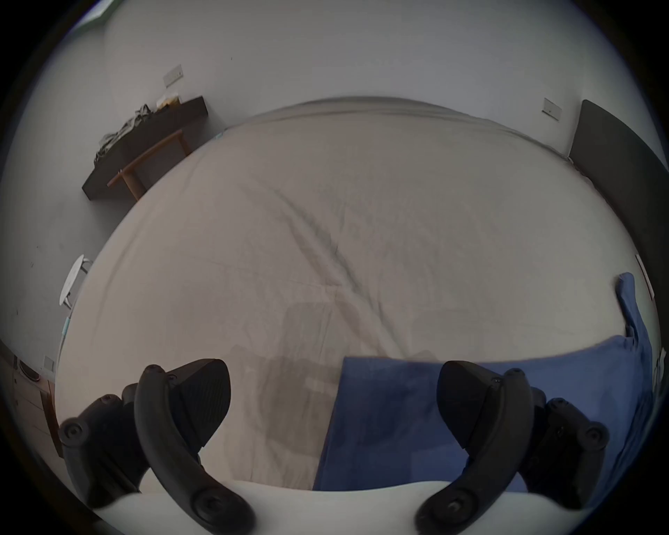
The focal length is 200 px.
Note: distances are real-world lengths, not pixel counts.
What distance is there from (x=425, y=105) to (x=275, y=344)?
103.0cm

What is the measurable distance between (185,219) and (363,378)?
0.31 m

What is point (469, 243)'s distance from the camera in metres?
0.16

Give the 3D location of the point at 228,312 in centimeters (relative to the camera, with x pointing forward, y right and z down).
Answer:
(14.1, -8.5, 3.6)

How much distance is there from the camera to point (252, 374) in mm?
113

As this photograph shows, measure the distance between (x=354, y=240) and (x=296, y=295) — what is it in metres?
0.07

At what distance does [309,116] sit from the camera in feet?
1.79

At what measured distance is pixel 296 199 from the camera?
22.2cm

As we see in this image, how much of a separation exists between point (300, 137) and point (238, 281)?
0.38 m

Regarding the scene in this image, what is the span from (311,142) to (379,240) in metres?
0.30

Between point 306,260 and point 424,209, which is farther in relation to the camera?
point 424,209

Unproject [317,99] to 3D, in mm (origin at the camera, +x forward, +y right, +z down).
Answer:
(749, -87, -838)

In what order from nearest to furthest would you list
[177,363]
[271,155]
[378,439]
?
[378,439] → [177,363] → [271,155]

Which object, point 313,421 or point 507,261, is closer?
point 313,421

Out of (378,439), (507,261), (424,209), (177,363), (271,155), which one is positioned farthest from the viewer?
(271,155)

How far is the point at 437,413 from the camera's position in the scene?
0.09 metres

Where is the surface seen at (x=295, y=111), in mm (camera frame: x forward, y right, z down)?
(637, -162, -644)

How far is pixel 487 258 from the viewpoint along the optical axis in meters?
0.15

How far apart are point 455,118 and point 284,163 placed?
688 mm

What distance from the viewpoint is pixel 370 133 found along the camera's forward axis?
1.188ft

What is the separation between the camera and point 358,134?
1.179 ft

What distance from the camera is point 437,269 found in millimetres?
148

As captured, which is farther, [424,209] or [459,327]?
[424,209]
